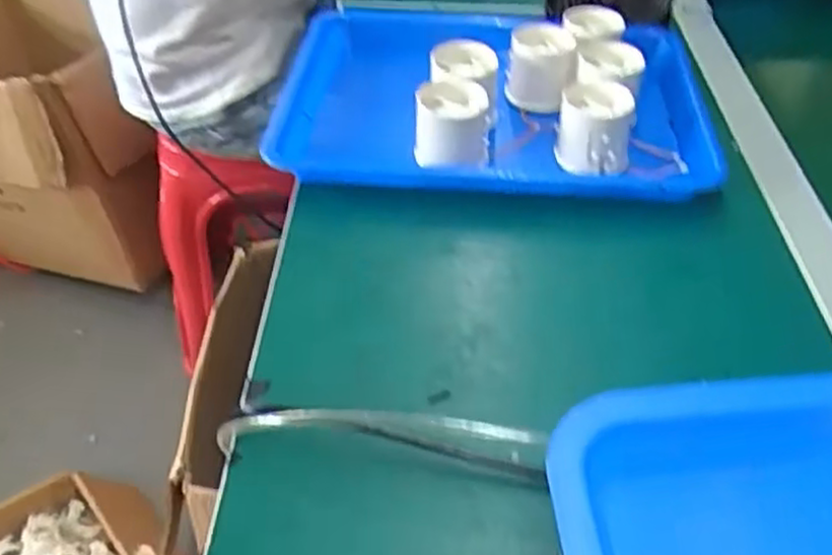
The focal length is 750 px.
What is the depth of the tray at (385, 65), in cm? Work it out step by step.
Opposite edges: (263, 135), (724, 158)
True size ≈ 37.4 cm
Apparent size = √((724 - 263)² + (158 - 135)²) = 462 px
Distance from the camera = focal length × true size / apparent size = 750 × 37.4 / 462 = 60.7 cm
